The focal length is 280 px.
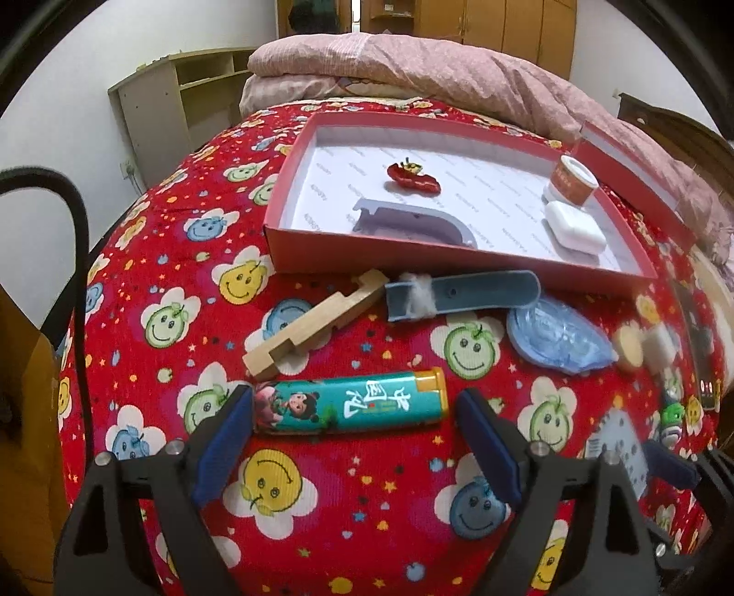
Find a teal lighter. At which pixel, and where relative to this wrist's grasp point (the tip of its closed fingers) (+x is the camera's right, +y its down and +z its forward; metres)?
(351, 406), offset (-0.001, 0.001, -0.027)

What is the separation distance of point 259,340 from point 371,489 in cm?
8.4

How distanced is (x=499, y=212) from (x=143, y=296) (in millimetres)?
250

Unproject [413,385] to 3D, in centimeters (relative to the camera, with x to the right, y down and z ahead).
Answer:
(2.3, 2.9, 10.8)

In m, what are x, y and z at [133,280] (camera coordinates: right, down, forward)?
(-0.148, -0.022, 0.144)

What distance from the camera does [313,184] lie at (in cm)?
19.0

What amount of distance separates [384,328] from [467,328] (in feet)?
0.138

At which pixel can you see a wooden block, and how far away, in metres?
[316, 321], 0.122 metres

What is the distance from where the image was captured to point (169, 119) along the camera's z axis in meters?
0.788

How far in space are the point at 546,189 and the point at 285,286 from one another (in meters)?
0.234

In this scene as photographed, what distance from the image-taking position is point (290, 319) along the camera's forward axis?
0.135 metres

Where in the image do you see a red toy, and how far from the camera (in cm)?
(412,176), 18.0 cm

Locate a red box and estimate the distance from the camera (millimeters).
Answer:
(285, 229), 118 millimeters

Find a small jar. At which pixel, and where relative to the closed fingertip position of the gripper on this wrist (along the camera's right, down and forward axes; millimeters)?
[571, 181], offset (175, -141, 27)

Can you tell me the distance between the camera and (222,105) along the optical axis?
1358 millimetres

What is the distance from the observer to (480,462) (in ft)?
0.269

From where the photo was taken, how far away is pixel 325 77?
52.0 cm

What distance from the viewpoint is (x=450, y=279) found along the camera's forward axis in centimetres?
12.7

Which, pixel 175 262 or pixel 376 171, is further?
pixel 376 171

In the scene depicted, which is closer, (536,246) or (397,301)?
(397,301)

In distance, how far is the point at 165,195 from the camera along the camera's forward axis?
0.635 ft

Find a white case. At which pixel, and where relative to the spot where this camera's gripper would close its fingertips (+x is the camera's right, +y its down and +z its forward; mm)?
(573, 227), offset (158, -97, 20)

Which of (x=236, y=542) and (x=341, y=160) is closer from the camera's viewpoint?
(x=236, y=542)
